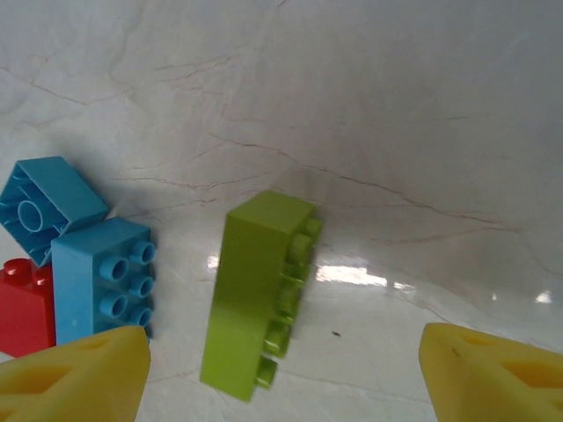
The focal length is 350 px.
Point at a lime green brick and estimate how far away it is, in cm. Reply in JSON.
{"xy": [259, 294], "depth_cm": 10.0}
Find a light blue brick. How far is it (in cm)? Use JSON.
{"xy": [106, 277], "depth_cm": 12.4}
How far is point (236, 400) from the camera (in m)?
0.16
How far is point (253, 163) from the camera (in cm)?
12.4
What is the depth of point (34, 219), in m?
0.14
